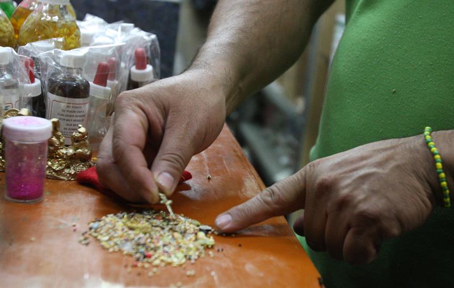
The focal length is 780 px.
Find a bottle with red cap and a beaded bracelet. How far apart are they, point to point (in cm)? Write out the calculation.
Bottle with red cap: pixel (98, 105), depth ~ 80.6 cm
Beaded bracelet: pixel (438, 167), depth ~ 65.0 cm
Difference in the image plane ~ 31.6 cm
Depth difference = 80.6 - 65.0 = 15.6 cm
Straight-line distance = sqrt(difference in the image plane**2 + depth difference**2) = sqrt(31.6**2 + 15.6**2) = 35.2 cm
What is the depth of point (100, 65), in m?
0.791
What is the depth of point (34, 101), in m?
0.760
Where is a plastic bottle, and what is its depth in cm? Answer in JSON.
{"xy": [68, 94], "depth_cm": 74.3}
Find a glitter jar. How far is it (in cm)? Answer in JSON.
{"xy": [25, 157], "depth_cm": 65.8}
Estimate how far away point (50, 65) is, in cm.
75.1
